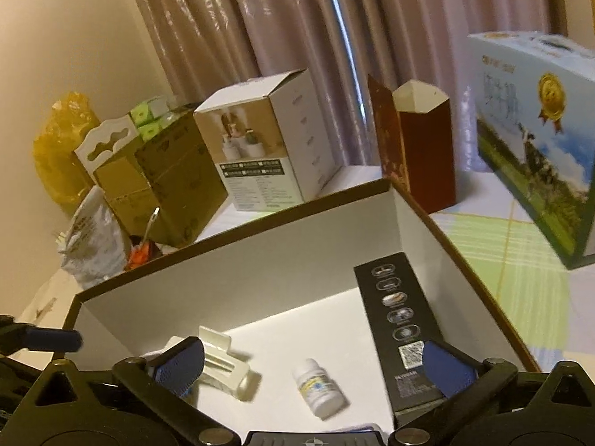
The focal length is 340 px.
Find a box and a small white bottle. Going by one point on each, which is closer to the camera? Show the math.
Box: at (263, 130), depth ~ 40.4 cm
Small white bottle: at (320, 393), depth ~ 24.8 cm
Depths: 24.8 < 40.4
Closer: small white bottle
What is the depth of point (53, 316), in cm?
101.4
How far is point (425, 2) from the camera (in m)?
0.854
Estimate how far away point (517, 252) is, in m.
0.323
